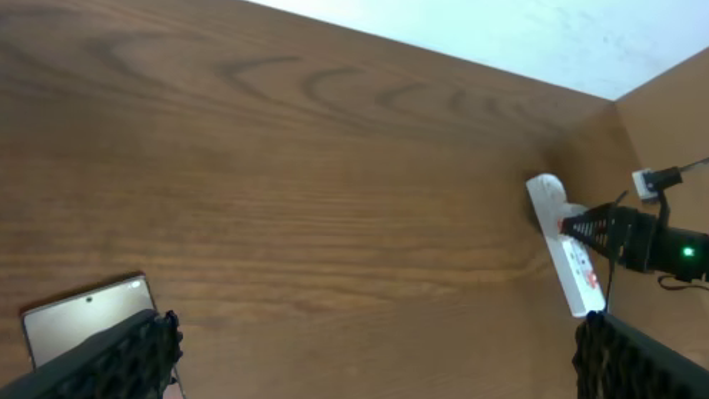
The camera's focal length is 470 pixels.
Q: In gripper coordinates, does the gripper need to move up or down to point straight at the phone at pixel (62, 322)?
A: The gripper should go down.
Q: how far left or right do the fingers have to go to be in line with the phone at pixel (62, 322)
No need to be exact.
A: It's 21 centimetres left.
